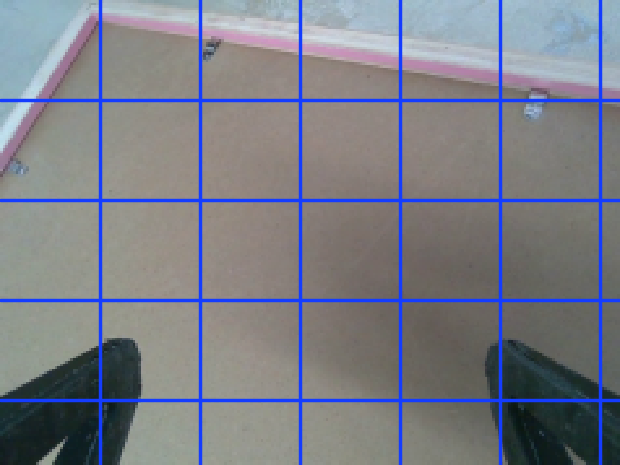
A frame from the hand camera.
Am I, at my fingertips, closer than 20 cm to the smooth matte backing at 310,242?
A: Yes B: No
A
